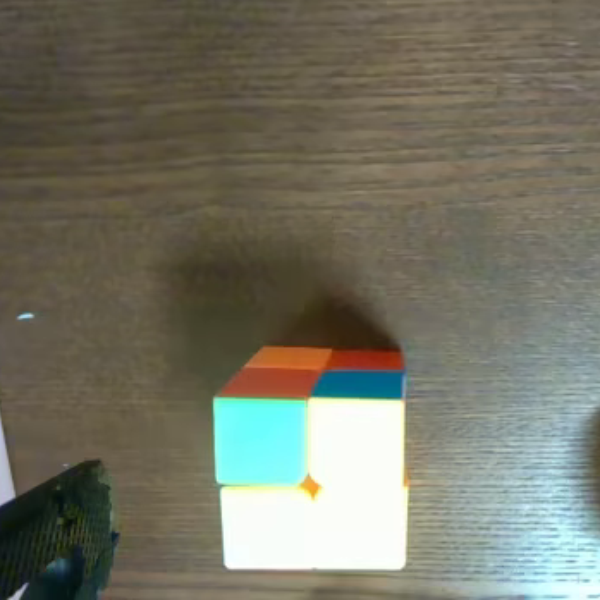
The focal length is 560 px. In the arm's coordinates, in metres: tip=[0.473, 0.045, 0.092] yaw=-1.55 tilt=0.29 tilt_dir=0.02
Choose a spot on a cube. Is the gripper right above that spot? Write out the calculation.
Cube: at (317, 454)
Where the gripper would land: (382, 395)
Gap right in the picture ~ -0.016 m
Gap up in the picture ~ -0.016 m
Picture right, in the arm's axes = (cos(yaw), sin(yaw)) = (cos(-1.55), sin(-1.55)) = (0.021, -1.000)
Picture up, in the arm's axes = (-sin(yaw), cos(yaw)) = (1.000, 0.021)
Move = gap right * picture right + gap up * picture up = -0.016 * (0.021, -1.000) + (-0.016) * (1.000, 0.021) = (-0.016, 0.016) m
Target = tip + move = (0.473, 0.045) + (-0.016, 0.016) = (0.457, 0.061) m
Length of the move = sqrt((-0.016)**2 + 0.016**2) = 0.023 m
Lined up (within 0.02 m)? 0.023 >= 0.02, so no
